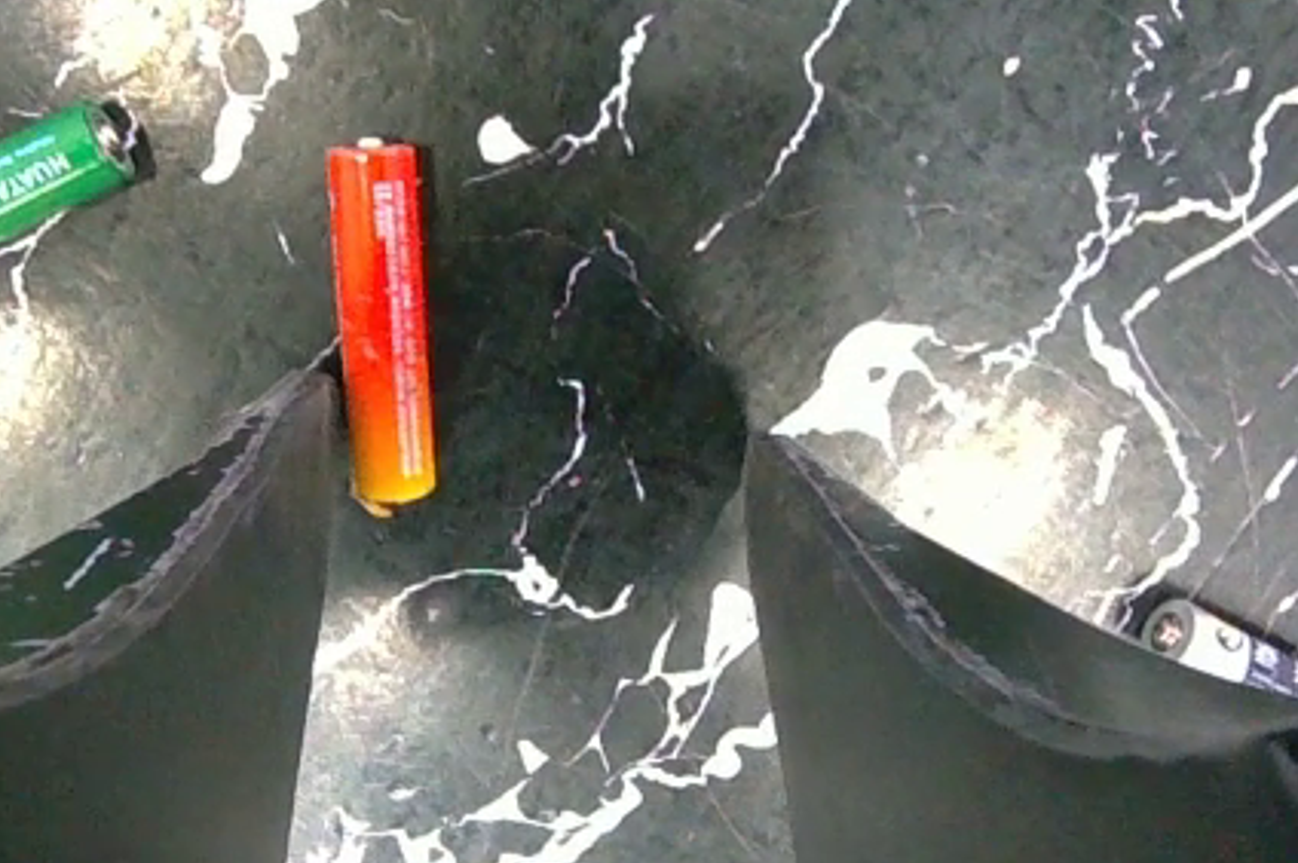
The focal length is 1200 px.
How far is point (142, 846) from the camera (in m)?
0.073
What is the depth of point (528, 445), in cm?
15.5
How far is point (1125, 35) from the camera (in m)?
0.148
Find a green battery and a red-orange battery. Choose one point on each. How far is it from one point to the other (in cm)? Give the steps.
Green battery: at (71, 157), depth: about 13.6 cm
Red-orange battery: at (371, 179), depth: about 14.0 cm
Offset in the image plane: about 3.4 cm
Depth offset = 14.0 - 13.6 = 0.4 cm
Straight-line distance = sqrt(offset in the image plane^2 + depth offset^2) = sqrt(3.4^2 + 0.4^2) = 3.4 cm
